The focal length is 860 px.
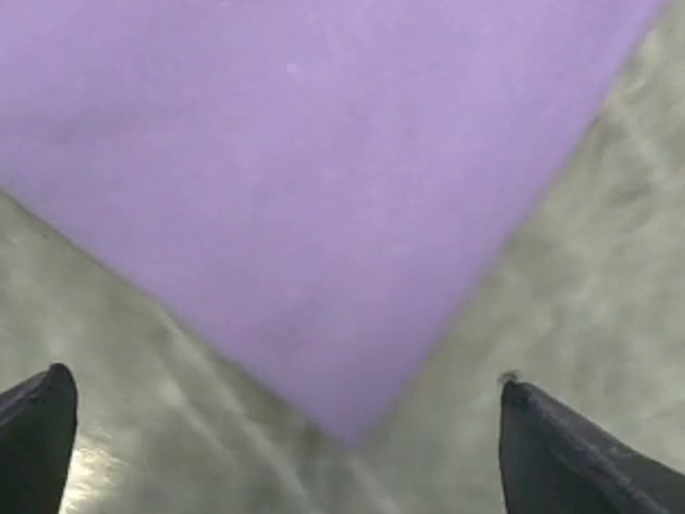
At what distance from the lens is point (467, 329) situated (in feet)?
0.953

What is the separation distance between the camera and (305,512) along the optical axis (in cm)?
26.4

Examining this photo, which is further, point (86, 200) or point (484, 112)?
point (484, 112)

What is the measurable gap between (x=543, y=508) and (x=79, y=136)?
214mm

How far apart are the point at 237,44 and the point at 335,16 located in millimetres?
38

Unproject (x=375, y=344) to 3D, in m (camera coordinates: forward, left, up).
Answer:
(0.283, -0.011, -0.029)

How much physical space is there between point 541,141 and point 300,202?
0.092 metres

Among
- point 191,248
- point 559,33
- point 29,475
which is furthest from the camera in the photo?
point 559,33

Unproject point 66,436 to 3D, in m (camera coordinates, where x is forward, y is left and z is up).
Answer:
(0.142, 0.047, -0.030)

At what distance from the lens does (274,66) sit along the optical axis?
11.94 inches

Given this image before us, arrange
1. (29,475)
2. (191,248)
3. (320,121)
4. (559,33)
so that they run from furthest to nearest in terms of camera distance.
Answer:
(559,33) > (320,121) > (191,248) > (29,475)

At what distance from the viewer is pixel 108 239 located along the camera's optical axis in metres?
0.276

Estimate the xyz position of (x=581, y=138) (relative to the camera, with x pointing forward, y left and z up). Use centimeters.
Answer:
(31.8, -8.7, 4.3)

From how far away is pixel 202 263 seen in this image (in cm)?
27.9

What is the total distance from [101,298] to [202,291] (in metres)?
0.032

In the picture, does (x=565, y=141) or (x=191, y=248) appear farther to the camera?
(x=565, y=141)

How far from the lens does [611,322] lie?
301 mm

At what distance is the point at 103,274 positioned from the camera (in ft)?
0.896

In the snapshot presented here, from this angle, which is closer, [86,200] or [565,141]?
[86,200]

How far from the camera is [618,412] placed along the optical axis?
0.292 metres

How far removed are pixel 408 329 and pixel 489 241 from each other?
4.4cm

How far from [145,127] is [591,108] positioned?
0.163 meters

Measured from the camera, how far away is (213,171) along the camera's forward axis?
0.289 m
